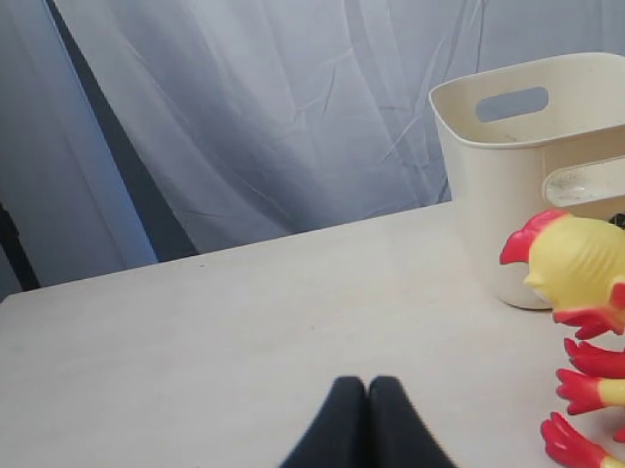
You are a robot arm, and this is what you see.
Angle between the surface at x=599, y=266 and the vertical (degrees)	35
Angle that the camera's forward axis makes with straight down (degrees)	66
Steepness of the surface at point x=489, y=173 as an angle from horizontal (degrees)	84
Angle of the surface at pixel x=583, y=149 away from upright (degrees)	5
